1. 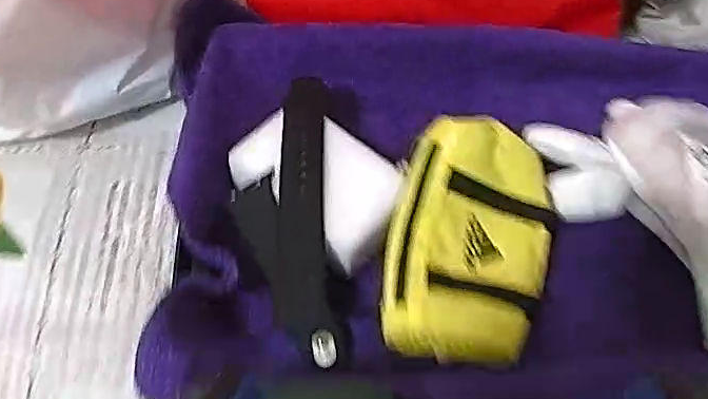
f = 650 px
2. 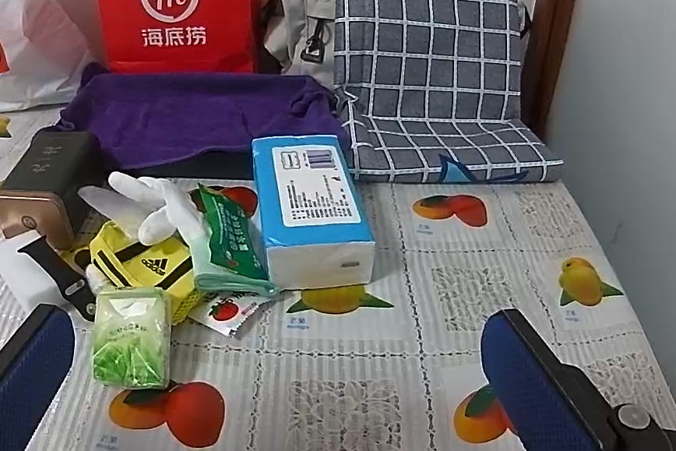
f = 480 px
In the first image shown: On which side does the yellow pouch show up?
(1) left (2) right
2
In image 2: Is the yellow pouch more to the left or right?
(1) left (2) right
1
